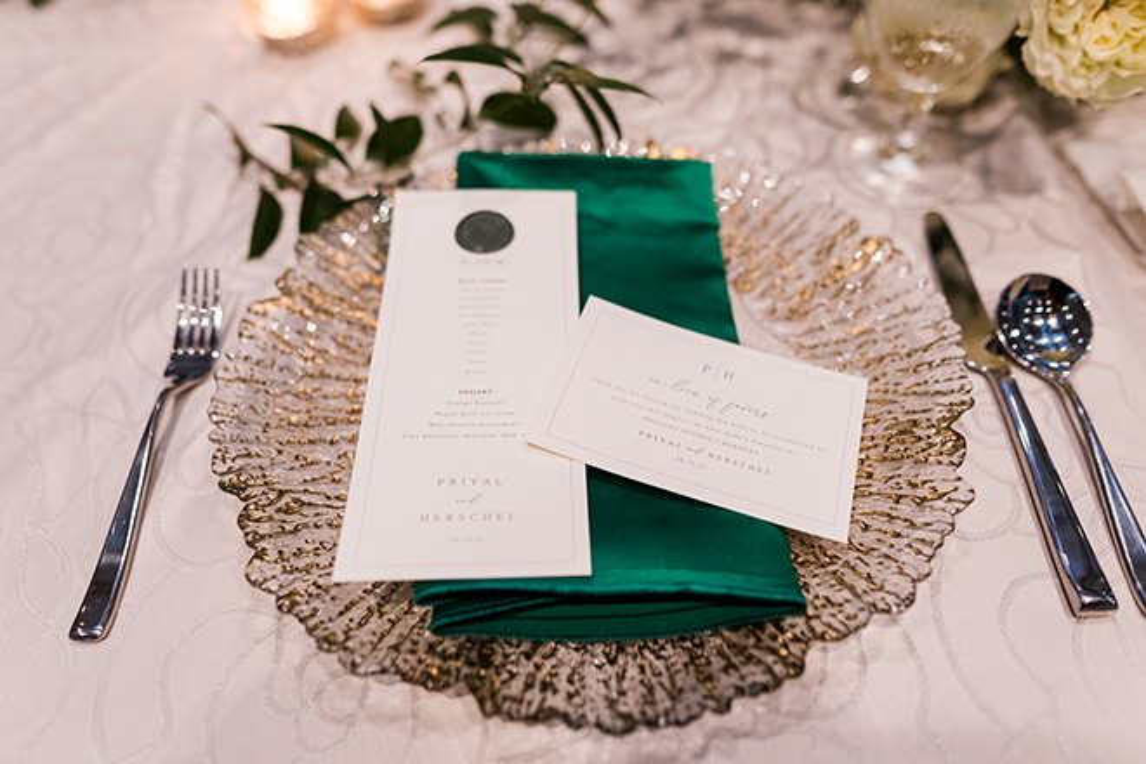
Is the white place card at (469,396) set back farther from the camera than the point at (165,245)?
No
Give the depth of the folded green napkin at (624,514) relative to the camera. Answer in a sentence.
The range from the camera to the folded green napkin at (624,514) is 33.2 centimeters.
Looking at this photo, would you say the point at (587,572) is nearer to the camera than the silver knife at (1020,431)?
Yes
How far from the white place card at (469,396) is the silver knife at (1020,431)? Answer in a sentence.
The estimated distance from the white place card at (469,396) to the silver knife at (1020,431) is 25.2 centimeters.
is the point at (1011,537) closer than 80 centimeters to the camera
Yes
